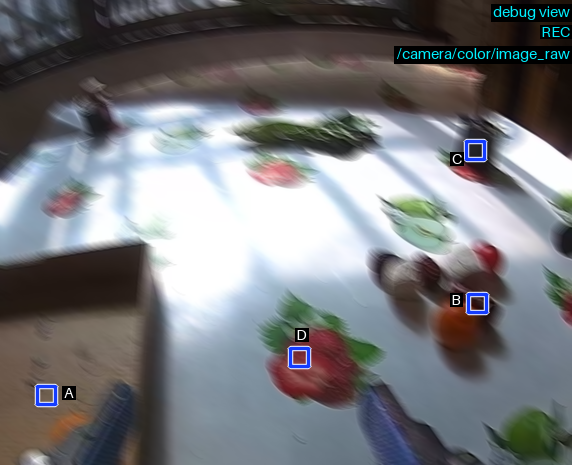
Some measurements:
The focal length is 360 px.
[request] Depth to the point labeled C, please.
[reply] about 45.0 cm
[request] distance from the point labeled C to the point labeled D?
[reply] about 39.4 cm
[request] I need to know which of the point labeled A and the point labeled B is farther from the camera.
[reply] the point labeled B
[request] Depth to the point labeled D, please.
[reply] about 22.9 cm
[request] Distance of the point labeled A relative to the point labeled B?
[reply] about 31.6 cm
